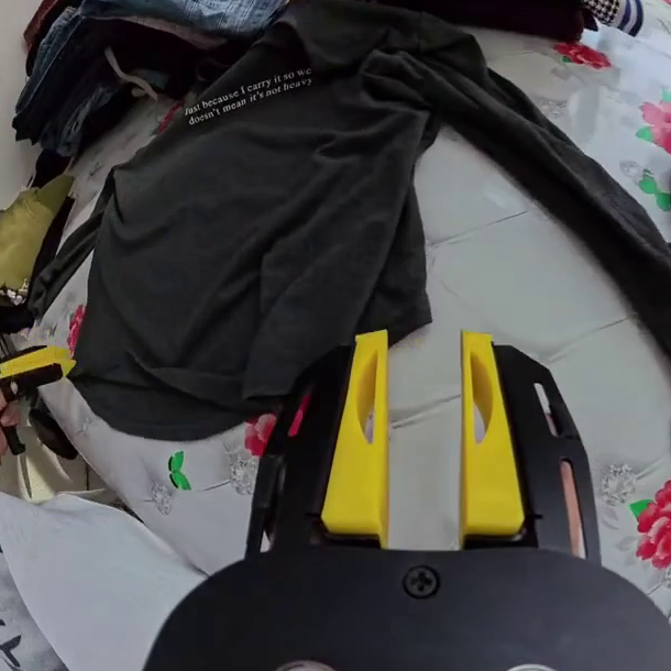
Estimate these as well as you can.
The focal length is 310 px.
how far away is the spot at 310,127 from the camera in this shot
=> 0.304m
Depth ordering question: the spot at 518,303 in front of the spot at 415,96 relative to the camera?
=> yep
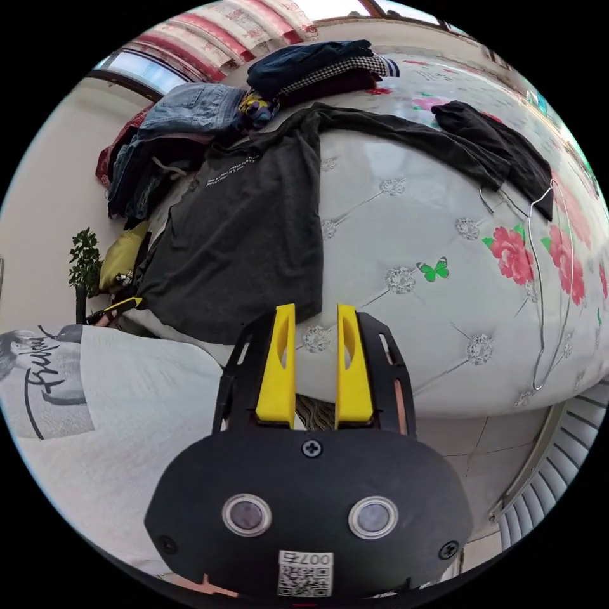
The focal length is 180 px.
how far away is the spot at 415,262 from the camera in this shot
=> 0.172m
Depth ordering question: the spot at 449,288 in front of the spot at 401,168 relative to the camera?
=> yep
